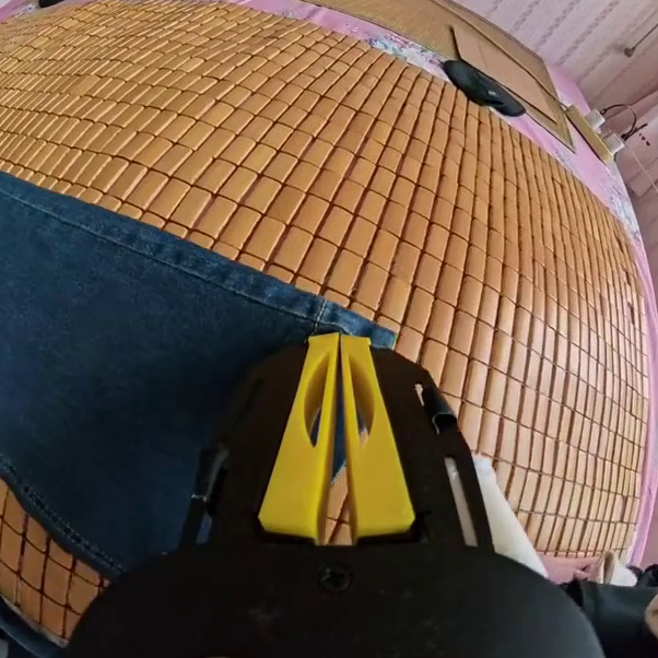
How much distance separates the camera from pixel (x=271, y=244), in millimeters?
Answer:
Approx. 242 millimeters
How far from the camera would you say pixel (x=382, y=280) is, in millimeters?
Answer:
Approx. 257 millimeters
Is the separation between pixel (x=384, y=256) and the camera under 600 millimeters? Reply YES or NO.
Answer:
YES
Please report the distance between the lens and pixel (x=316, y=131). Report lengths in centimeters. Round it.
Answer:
Approx. 30 centimeters
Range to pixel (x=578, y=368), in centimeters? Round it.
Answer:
Approx. 29 centimeters
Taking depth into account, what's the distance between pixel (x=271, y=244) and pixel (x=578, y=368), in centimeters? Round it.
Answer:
Approx. 37 centimeters
